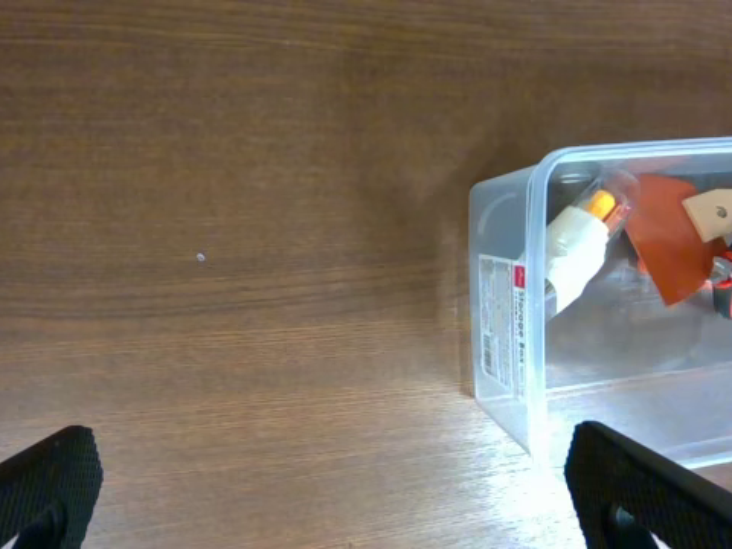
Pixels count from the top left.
### I'm trying to figure out if the spot at pixel (41, 46) or the spot at pixel (93, 490) is closer to the camera. Which?
the spot at pixel (93, 490)

### I'm trying to figure out if the spot at pixel (682, 473) or the spot at pixel (92, 107) is closer to the camera. Which?
the spot at pixel (682, 473)

### I'm trying to figure out if the spot at pixel (563, 380) or the spot at pixel (174, 438) is closer to the camera. Which?
the spot at pixel (174, 438)

### Quick one: depth of the spot at pixel (542, 99)?
about 35.7 cm

### Estimate, in the real 3D scene, the distance from the spot at pixel (92, 107) to the spot at pixel (41, 46).
about 4.2 cm

### Give me the direct distance from the spot at pixel (174, 438) to the spot at pixel (563, 380).
about 28.6 cm

### Work out how far the spot at pixel (542, 99) is from the spot at pixel (93, 490).
about 35.9 cm

